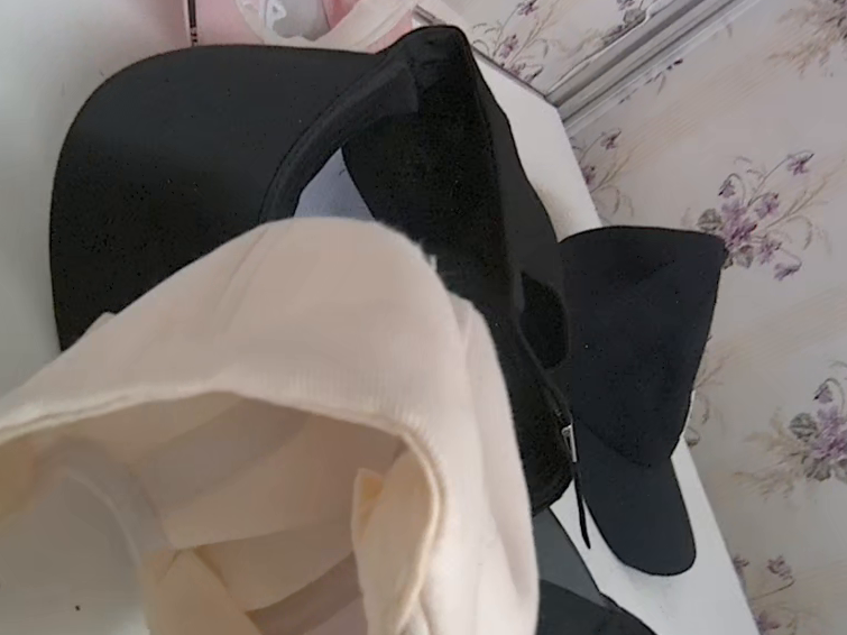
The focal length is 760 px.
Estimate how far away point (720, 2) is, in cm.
76.0
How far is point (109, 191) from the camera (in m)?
0.27
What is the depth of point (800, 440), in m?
0.72
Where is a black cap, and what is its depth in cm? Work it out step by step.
Pixel: (642, 278)
Edge pixels: (612, 550), (645, 227)
Size in pixels = √((645 - 612)² + (550 - 227)²) = 325 px
True size ≈ 21.2 cm
Depth = focal length · true size / size in pixels = 760 · 21.2 / 325 = 49.6 cm
